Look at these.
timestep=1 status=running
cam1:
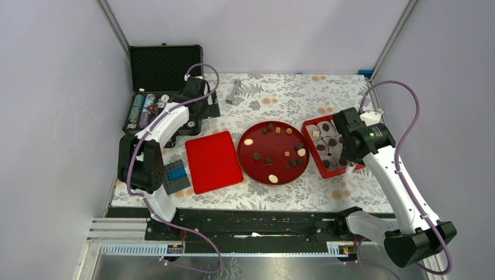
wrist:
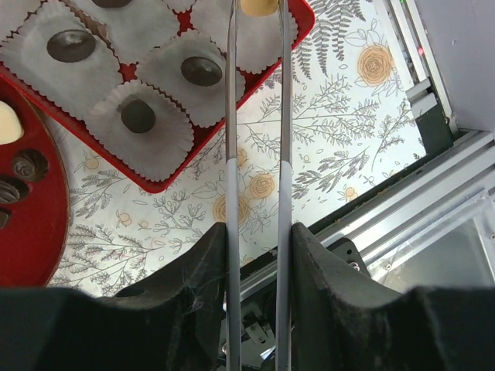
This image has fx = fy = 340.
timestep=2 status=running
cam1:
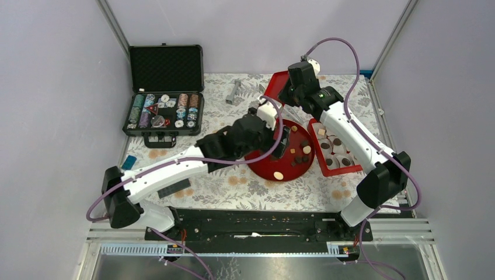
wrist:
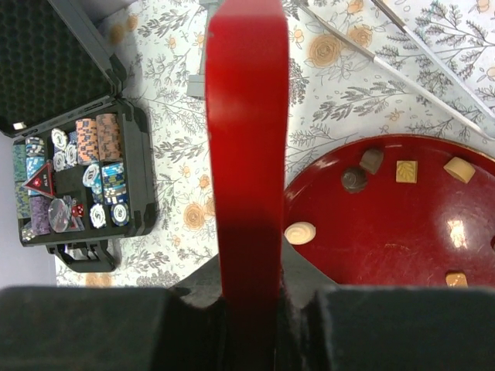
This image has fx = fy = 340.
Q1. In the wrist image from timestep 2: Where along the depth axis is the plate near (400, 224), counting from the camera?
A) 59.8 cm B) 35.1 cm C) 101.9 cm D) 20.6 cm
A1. B

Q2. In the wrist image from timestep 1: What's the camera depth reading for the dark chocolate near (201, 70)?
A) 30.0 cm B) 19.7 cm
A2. A

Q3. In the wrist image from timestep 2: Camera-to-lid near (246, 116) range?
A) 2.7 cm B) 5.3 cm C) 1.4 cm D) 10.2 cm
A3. B

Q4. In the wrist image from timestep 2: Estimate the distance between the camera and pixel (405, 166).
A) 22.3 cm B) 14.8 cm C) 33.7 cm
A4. C

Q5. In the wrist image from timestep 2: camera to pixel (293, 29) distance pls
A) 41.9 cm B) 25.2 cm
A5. A

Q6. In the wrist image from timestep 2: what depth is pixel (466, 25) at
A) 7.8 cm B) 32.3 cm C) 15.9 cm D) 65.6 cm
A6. B

